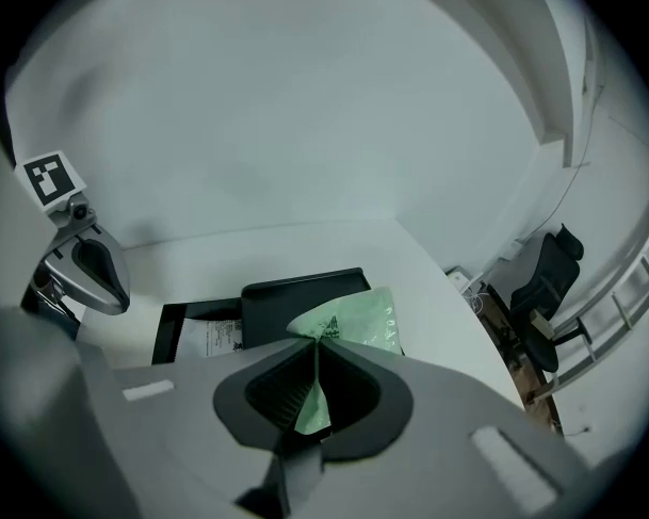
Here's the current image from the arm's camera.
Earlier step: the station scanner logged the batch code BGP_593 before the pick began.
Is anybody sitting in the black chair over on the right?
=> No, the black chair is empty.
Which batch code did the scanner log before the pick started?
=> The scanner logged batch code BGP_593.
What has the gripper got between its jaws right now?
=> It is holding a pale green plastic packet.
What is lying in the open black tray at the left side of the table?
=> A flat white item with dark printed text is in the black tray.
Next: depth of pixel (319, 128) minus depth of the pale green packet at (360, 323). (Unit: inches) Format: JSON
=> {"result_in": 4.9}
